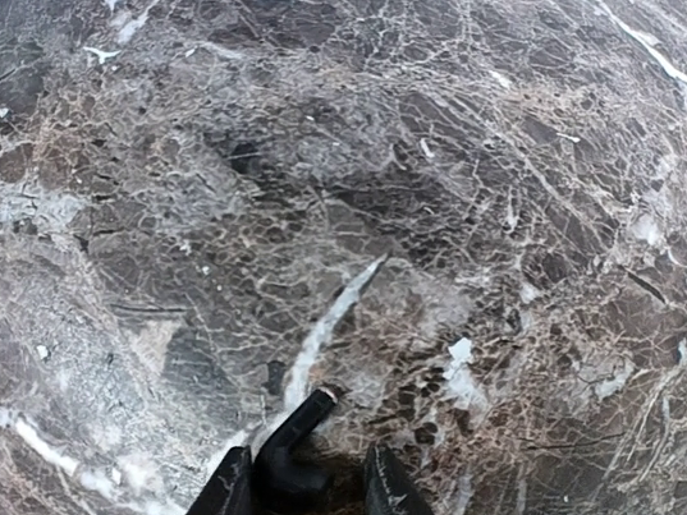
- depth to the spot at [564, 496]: 9.7 cm
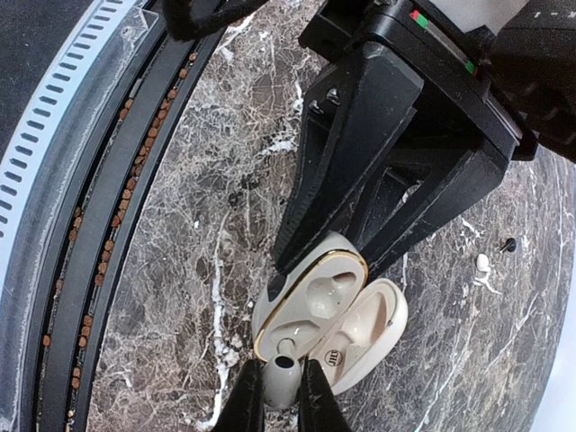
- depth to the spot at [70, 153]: 18.8 cm
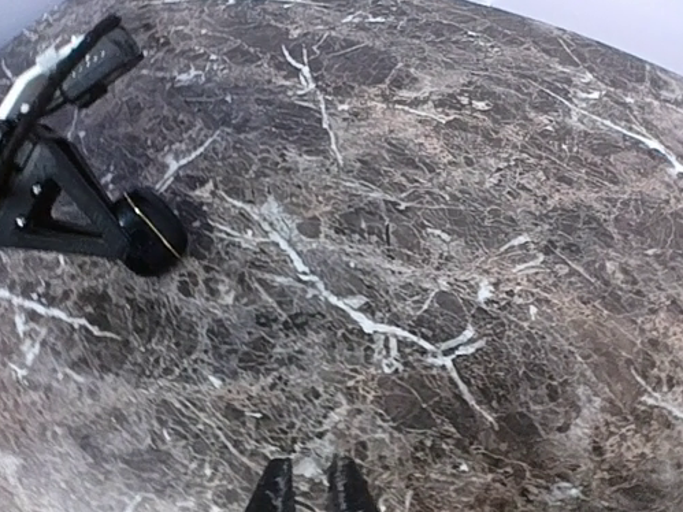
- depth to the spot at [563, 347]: 24.1 cm
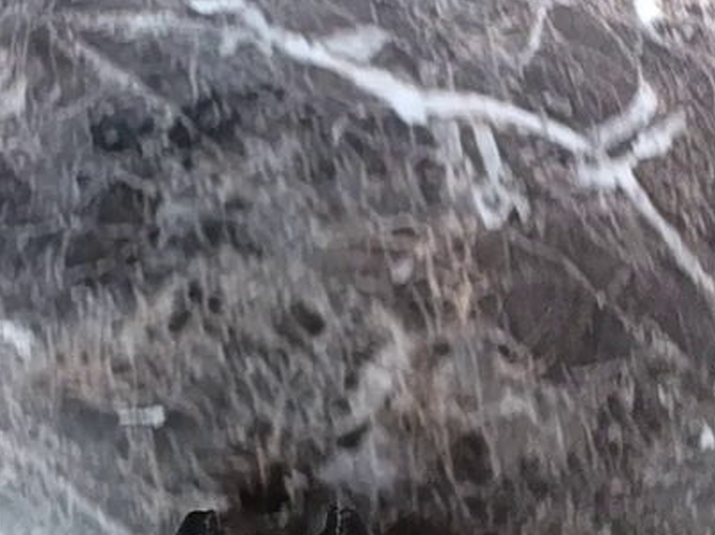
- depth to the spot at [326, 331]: 10.8 cm
